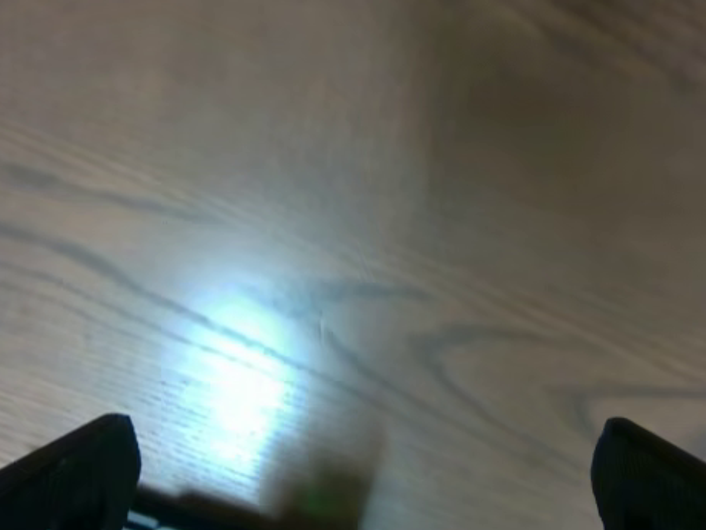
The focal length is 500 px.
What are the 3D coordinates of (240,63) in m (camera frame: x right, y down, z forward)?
(-0.072, -0.129, 0.319)

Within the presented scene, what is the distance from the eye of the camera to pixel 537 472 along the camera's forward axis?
35.3 cm

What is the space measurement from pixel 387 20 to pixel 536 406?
0.277 meters

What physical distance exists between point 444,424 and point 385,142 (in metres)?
0.199

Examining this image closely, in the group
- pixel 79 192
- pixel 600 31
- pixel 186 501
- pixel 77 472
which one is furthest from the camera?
pixel 186 501

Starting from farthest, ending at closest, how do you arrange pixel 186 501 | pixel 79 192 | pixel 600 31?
pixel 186 501, pixel 79 192, pixel 600 31

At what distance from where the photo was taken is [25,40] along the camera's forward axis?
32.0 cm

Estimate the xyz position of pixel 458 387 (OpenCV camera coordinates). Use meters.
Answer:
(0.073, 0.085, 0.346)

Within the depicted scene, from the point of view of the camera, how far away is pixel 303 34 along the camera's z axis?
316 millimetres

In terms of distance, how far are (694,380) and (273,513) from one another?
314mm

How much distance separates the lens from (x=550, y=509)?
0.357m

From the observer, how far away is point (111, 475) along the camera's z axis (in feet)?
0.288

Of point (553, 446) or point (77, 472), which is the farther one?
point (553, 446)

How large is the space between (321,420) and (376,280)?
0.107 metres

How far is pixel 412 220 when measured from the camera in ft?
1.084

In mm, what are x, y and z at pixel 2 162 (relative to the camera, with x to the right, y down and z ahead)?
(-233, -68, 332)

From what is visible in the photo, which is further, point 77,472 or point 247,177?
point 247,177

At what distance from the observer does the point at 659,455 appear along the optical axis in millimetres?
75

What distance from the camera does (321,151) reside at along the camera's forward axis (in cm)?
32.6

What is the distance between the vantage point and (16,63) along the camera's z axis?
1.058ft

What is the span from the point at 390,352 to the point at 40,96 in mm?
286

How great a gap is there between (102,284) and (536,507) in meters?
0.345
